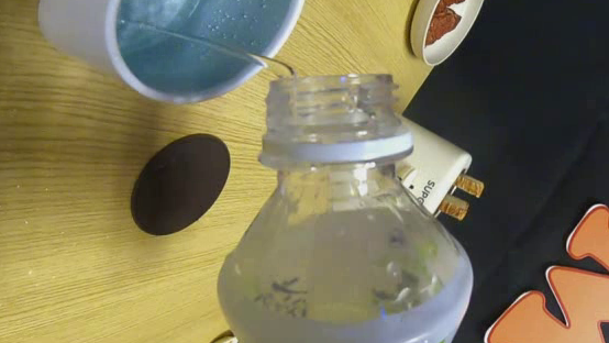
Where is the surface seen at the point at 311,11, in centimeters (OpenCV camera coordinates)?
(0.0, -17.6, 31.3)

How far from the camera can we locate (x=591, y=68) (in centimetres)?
52.5

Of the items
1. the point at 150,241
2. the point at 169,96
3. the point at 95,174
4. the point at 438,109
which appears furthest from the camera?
the point at 438,109

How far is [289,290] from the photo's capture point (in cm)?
6.8

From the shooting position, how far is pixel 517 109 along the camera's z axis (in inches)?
22.85

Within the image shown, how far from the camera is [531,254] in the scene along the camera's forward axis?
1.715ft

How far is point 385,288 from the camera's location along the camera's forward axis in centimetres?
6.5

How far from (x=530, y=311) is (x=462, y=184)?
14.27 inches

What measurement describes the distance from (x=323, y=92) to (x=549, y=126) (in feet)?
2.137

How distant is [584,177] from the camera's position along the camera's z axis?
1.658 ft

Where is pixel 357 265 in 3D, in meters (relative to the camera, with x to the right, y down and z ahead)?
(0.010, 0.021, 0.068)

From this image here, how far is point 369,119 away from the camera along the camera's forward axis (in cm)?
7.4

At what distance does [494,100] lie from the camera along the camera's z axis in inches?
23.69

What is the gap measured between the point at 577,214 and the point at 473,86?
337 mm

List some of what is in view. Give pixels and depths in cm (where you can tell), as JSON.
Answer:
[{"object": "coaster", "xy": [180, 184], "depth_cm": 31.9}, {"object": "cup", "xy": [174, 3]}, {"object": "small white dish", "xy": [449, 13]}, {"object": "juice bottle", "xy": [346, 312], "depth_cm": 6.3}, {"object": "white plug adapter", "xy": [439, 174], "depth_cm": 35.8}]

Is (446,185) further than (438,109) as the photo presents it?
No

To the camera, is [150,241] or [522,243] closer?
[150,241]

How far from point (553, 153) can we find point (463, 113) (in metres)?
0.188
